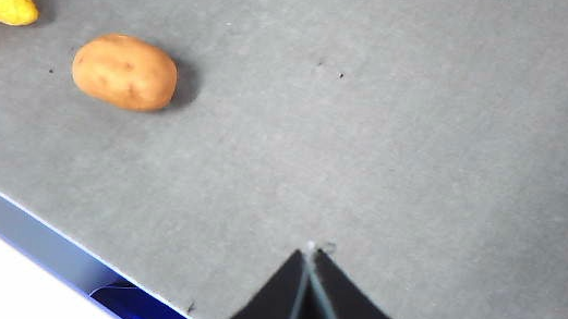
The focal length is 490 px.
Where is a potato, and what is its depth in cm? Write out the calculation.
Pixel: (121, 70)
Opposite edges: (76, 52), (174, 90)
Apparent size = sqrt((174 - 76)^2 + (90 - 52)^2) = 105 px
Actual size: about 8.8 cm
Distance = focal length * actual size / apparent size = 490 * 8.8 / 105 = 41.1 cm
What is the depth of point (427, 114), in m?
0.452
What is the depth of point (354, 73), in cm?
46.7
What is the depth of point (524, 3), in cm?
48.6
